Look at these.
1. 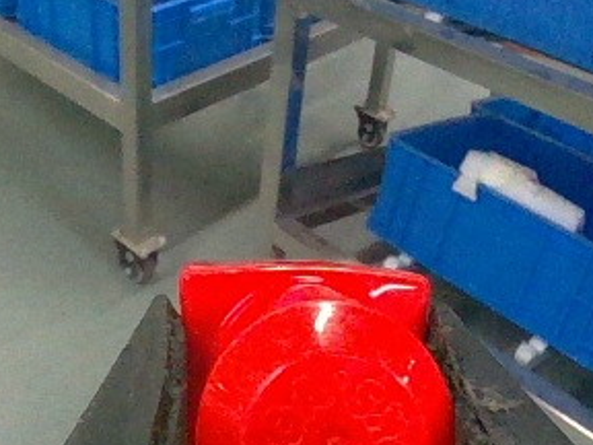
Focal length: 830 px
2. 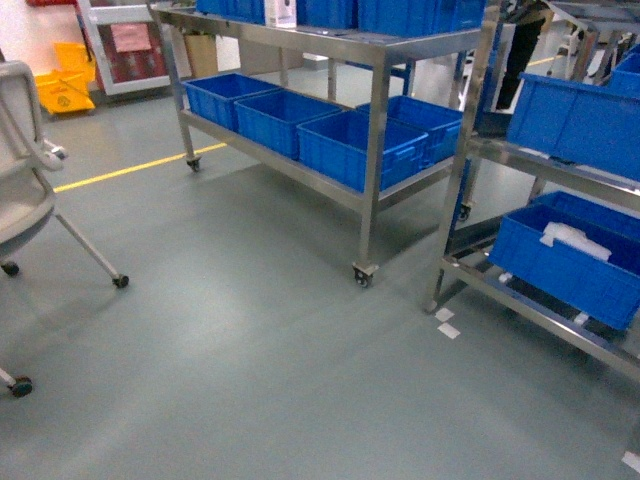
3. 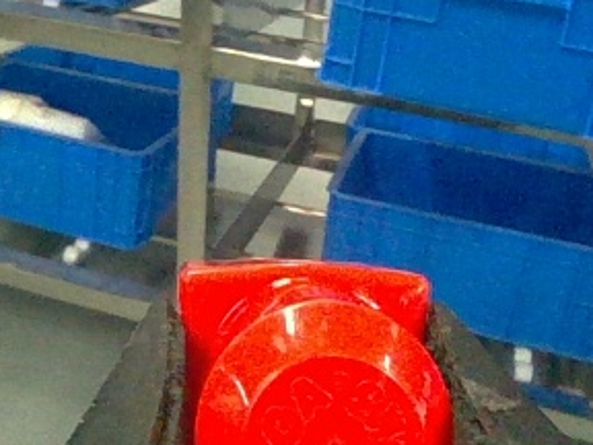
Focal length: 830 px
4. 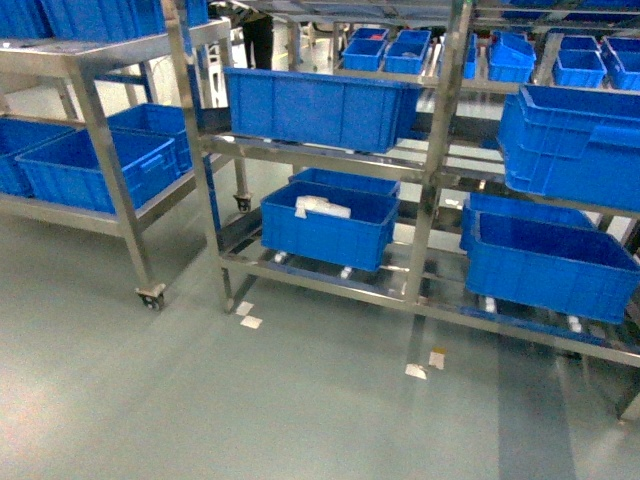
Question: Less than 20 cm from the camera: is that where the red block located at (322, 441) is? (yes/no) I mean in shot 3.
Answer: yes

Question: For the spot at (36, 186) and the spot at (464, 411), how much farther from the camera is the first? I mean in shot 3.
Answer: 117.4 cm

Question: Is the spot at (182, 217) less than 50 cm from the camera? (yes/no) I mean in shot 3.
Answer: no

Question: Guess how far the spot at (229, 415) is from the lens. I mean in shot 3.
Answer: 7.9 cm

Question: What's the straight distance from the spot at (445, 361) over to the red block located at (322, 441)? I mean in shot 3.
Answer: 1.6 cm

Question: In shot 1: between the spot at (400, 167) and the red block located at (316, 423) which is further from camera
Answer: the spot at (400, 167)

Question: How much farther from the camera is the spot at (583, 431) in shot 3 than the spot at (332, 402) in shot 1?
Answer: 103.4 cm

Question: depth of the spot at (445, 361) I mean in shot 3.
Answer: 8.7 cm

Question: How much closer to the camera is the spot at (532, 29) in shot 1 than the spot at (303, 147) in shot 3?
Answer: 77.2 cm

